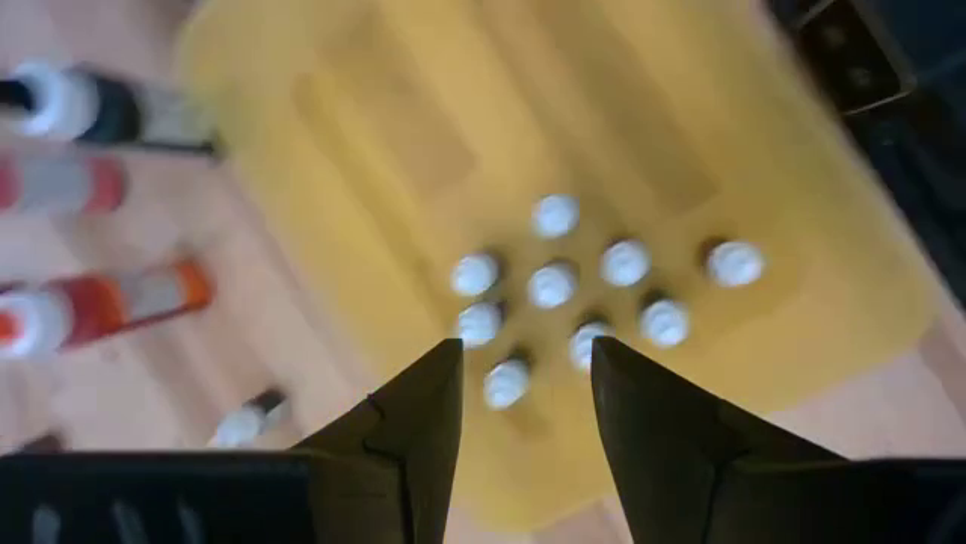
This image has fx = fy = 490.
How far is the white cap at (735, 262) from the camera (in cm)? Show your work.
Physical size ≈ 1.8 cm
Endpoints: (735, 241), (735, 286)
Size in the image = 286 − 241 = 45 px
Depth = focal length × physical size ÷ size in the image = 490 × 1.8 ÷ 45 = 19.6 cm
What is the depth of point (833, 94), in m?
0.20
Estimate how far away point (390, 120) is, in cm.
25.4
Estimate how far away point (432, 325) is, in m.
0.27
